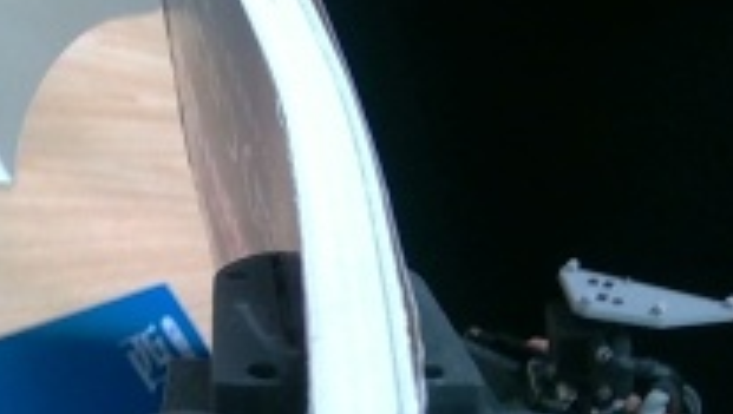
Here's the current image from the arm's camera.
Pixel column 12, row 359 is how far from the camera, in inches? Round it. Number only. 9
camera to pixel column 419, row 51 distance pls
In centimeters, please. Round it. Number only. 132
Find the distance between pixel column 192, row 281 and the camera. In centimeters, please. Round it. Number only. 43
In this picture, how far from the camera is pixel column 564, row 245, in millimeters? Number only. 1233
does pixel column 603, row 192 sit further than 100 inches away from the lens nope
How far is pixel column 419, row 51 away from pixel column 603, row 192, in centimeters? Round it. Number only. 37
